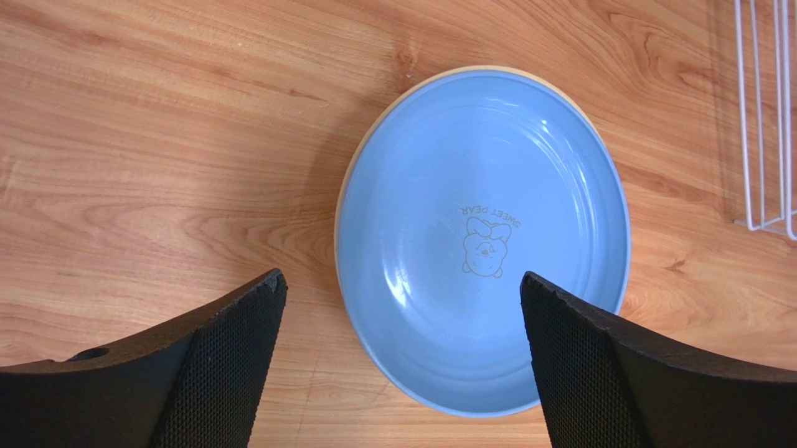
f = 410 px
Q: If I flick the dish rack at (762, 48) sideways toward whichever left-or-right border of the image is closest, does it go left or right?
A: right
Q: If you swept your gaze across the photo from one side edge to the other, which edge, left or right, should you start from to reach the dish rack at (762, 48) as early as possible?
A: right
